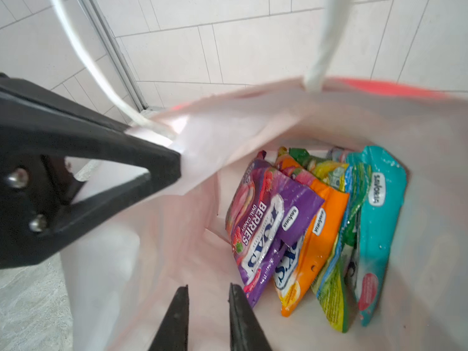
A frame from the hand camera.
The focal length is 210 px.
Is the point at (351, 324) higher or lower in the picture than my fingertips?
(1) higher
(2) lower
2
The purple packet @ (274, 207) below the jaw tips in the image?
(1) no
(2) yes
1
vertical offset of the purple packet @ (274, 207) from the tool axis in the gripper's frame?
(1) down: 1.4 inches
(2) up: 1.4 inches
1
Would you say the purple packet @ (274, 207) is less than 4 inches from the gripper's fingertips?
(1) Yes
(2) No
2
